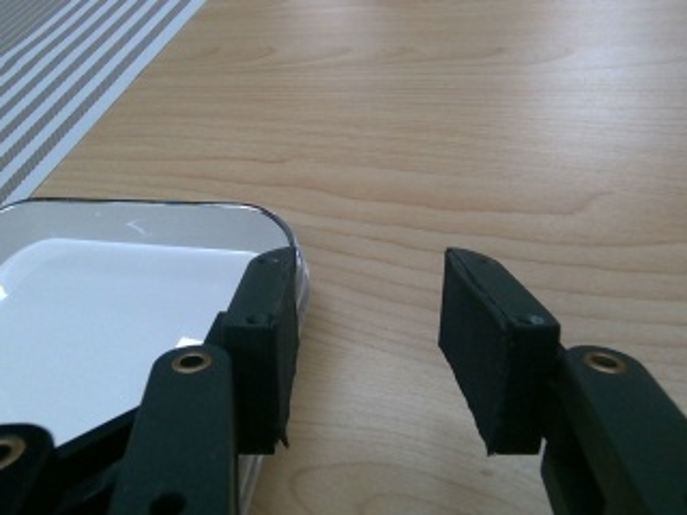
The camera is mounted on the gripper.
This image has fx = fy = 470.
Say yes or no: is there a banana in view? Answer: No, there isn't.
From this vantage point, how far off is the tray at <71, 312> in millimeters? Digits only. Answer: 183
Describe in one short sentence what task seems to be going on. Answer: An open gripper seems to be moving over a tabletop near a clear-rimmed container, perhaps about to pick something up.
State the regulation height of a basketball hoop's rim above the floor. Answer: 10 feet (about 3.05 m)
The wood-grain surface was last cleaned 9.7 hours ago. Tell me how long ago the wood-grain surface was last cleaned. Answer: 9.7 hours ago
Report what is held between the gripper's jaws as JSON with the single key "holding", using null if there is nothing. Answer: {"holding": null}
